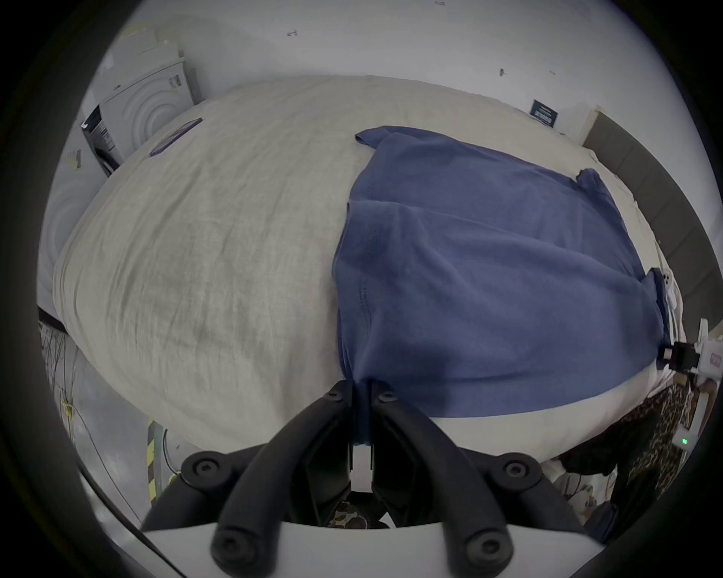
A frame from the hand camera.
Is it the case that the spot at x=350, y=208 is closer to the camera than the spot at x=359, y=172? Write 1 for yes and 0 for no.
1

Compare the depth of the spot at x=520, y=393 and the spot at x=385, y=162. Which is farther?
I think the spot at x=385, y=162.

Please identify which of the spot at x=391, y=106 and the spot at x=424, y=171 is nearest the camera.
Should be the spot at x=424, y=171.

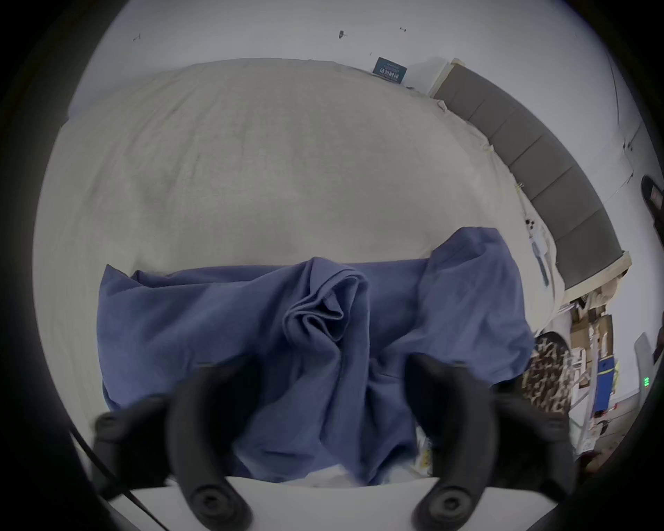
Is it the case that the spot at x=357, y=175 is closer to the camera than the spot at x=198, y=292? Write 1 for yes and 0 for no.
0

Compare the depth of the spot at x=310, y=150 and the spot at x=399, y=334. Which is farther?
I think the spot at x=310, y=150.

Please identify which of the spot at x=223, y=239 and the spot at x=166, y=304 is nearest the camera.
Should be the spot at x=166, y=304.

